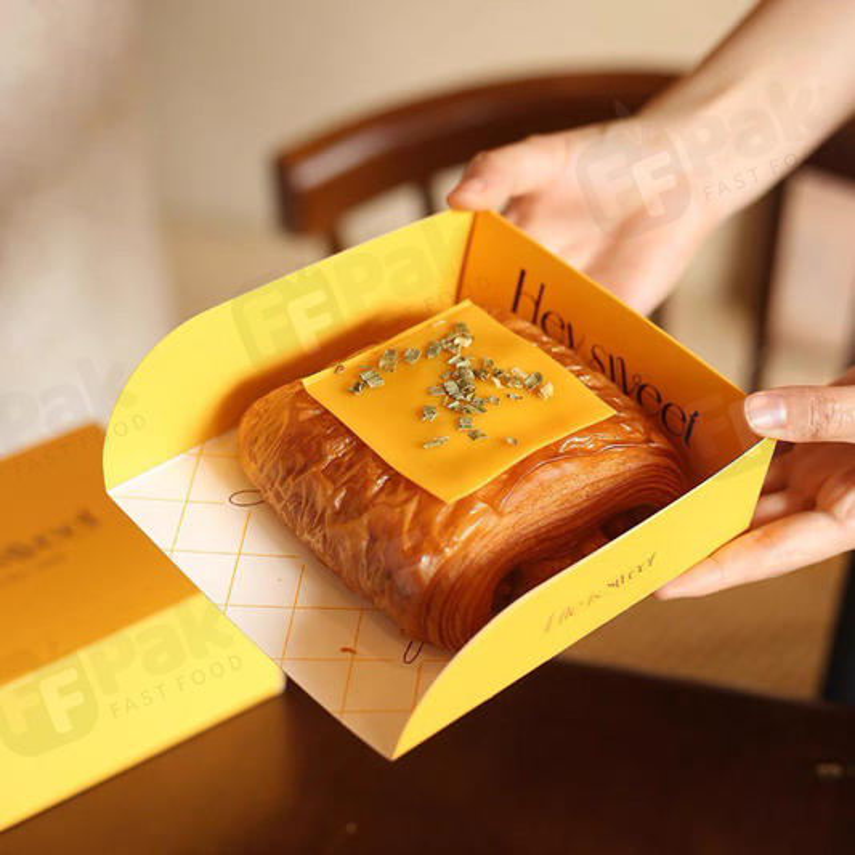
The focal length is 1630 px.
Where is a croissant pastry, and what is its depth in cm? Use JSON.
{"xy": [461, 533], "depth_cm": 40.5}
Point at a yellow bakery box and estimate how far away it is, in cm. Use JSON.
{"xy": [331, 332], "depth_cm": 47.4}
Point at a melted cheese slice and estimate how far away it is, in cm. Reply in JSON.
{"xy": [461, 451], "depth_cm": 41.4}
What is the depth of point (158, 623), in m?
0.430
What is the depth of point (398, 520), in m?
0.409
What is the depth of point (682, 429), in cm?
44.9
